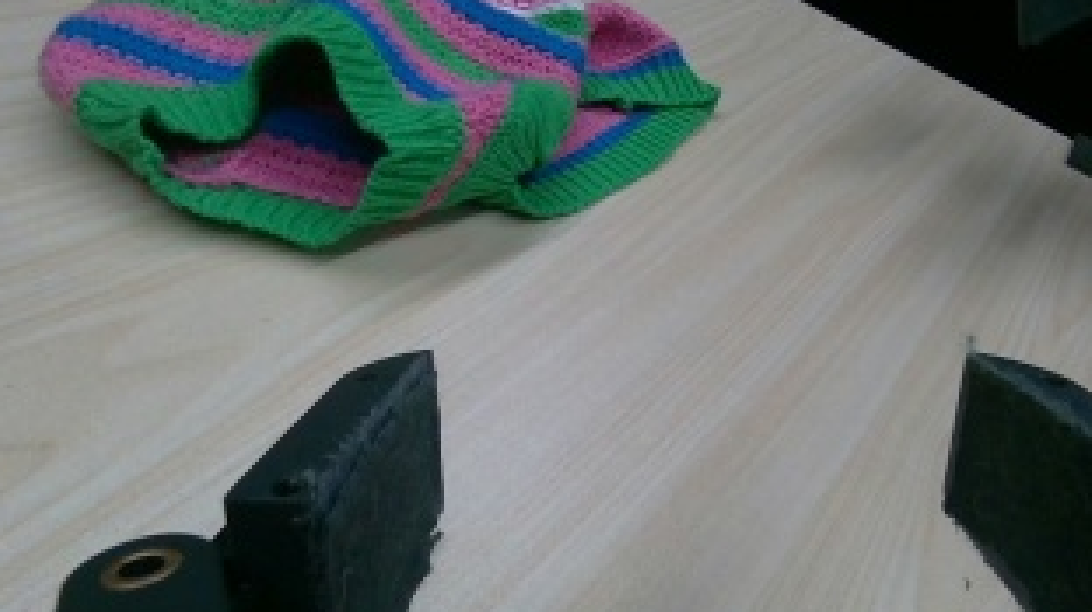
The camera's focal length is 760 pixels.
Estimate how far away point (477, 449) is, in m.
0.180
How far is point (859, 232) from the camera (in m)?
0.291
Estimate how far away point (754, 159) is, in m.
0.311
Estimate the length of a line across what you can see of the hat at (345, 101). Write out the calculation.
Physical span ≈ 22.8 cm
Edges: (73, 113), (716, 87)
Apparent span = sqrt((716 - 73)^2 + (113 - 87)^2) = 644 px
